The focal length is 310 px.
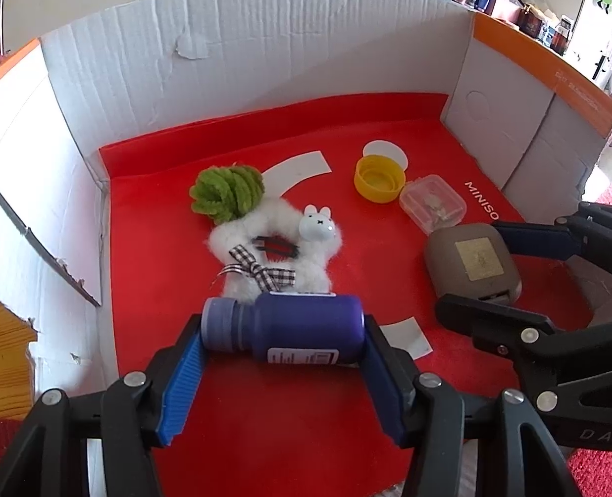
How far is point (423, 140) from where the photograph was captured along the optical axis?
20.7 cm

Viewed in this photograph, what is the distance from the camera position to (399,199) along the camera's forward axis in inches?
6.61

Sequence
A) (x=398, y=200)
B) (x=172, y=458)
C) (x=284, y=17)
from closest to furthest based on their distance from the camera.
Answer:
(x=172, y=458) < (x=284, y=17) < (x=398, y=200)

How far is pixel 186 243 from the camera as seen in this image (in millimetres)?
143

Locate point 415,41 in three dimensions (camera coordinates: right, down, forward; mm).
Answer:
(77, -139, 161)

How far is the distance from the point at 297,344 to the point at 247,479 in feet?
0.191

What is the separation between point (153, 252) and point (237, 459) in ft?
0.342

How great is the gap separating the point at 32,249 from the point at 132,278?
0.056m

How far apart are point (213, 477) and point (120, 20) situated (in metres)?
0.204

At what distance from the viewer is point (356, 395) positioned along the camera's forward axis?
0.111 metres

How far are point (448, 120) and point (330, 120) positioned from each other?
111 millimetres

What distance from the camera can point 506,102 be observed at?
0.161 metres

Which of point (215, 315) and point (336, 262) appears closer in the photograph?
point (215, 315)

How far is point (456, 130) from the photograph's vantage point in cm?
21.7

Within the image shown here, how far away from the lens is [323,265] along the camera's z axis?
0.134 metres

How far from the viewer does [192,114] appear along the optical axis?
15.3 cm

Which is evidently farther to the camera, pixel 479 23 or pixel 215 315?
pixel 479 23

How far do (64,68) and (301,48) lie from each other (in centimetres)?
13.1

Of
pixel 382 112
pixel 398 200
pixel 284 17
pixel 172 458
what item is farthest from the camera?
pixel 382 112

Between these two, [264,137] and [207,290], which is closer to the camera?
[207,290]

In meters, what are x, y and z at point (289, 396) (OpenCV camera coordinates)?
(-0.006, 0.058, 0.109)

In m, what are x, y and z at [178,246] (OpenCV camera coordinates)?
(-0.063, -0.001, 0.142)

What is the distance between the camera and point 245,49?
0.450 ft
